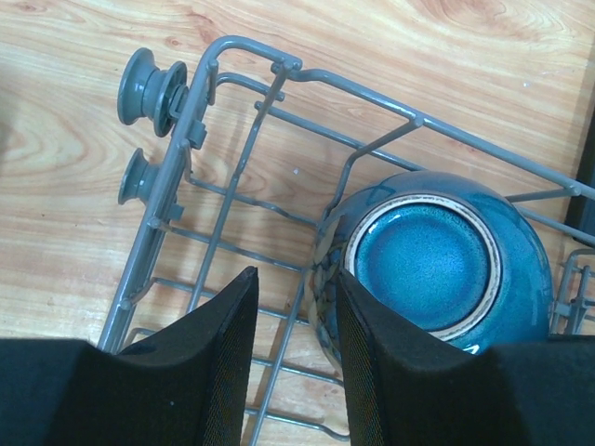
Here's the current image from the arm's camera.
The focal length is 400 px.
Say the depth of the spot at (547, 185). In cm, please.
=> 28.7cm
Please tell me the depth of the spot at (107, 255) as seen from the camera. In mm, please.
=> 218mm
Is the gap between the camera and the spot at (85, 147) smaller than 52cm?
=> yes
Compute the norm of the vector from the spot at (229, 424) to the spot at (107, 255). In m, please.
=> 0.163m
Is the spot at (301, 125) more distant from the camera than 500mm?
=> no
